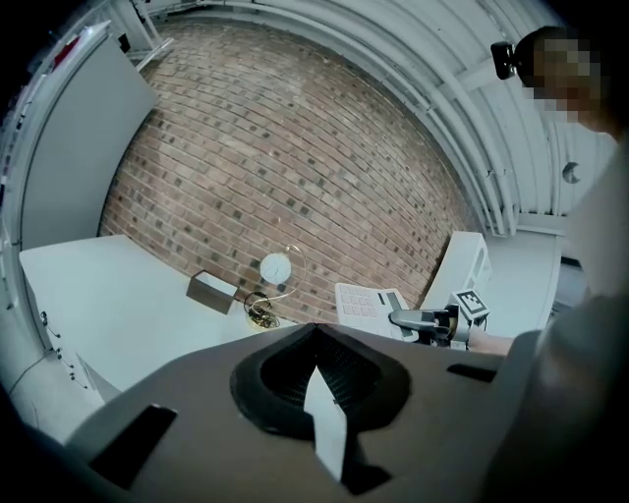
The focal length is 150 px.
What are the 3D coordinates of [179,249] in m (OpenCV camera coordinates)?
(-0.680, -0.009, 0.589)

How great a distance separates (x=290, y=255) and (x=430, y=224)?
1113mm

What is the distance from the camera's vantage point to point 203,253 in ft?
2.069

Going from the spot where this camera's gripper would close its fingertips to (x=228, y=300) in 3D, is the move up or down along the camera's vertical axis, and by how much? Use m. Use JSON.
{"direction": "down", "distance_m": 0.153}

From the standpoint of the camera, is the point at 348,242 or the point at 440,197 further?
the point at 440,197

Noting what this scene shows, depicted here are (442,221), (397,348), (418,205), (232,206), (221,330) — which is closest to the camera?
(397,348)

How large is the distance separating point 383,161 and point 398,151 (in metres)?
0.178

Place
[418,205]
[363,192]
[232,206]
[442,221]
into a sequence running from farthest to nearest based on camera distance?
[442,221]
[418,205]
[363,192]
[232,206]

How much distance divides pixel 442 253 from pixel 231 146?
5.738 ft

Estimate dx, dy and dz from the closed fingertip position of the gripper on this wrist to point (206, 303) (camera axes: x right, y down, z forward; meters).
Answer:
(-0.467, 0.168, 0.418)

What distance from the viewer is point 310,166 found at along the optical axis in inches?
27.59

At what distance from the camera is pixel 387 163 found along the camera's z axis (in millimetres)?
817

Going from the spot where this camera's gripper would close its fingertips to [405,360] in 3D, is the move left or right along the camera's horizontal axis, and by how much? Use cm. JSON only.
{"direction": "right", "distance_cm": 3.0}

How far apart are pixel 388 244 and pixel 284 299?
728 millimetres

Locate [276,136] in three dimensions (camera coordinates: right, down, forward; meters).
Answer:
(-0.196, -0.582, 0.628)

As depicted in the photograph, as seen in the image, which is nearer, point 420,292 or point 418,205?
point 418,205

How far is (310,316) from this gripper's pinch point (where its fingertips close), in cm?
80.9

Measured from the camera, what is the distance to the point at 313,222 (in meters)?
0.755

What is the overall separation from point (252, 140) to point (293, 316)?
3.182ft

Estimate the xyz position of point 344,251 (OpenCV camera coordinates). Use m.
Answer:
(0.165, 0.006, 0.830)

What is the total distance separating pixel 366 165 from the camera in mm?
781

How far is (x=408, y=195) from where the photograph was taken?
899 millimetres

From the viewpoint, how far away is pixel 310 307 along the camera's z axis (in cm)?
83.1

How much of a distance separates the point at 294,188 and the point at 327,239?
12.44 inches

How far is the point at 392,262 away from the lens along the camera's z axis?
0.945m

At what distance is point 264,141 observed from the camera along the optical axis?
619 mm
